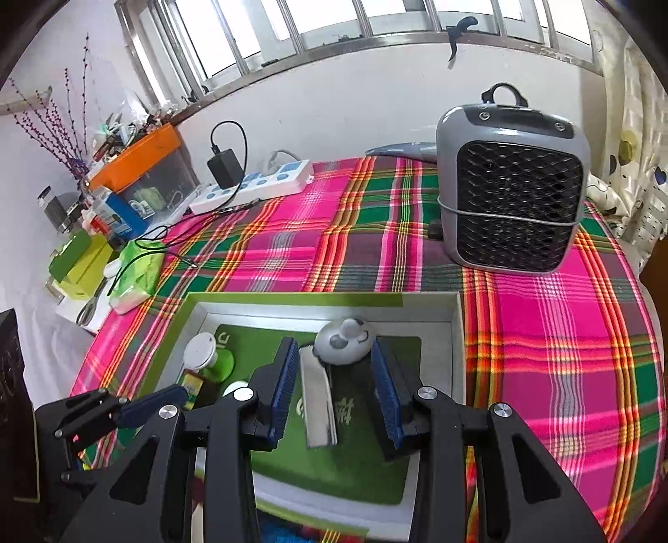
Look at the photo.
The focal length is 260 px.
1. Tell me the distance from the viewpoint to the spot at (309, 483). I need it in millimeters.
123 mm
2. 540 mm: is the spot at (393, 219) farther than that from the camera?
no
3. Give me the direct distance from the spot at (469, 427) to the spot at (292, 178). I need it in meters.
0.368 m
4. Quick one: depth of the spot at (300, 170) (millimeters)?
370 mm
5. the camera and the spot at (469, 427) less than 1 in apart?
no
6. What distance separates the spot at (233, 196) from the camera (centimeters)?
40.3 cm
